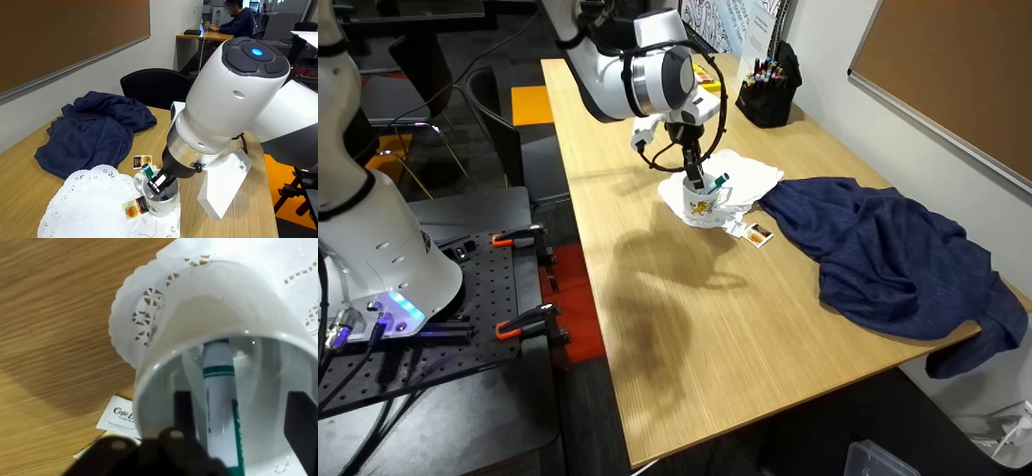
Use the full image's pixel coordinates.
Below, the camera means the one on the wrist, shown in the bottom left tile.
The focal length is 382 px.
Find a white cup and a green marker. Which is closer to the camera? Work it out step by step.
White cup: at (224, 309), depth ≈ 16.6 cm
Green marker: at (222, 413), depth ≈ 19.4 cm
Compare the depths: 16.6 < 19.4
Closer to the camera: white cup
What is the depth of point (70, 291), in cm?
23.5
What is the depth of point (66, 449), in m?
0.330
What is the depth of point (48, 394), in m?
0.288
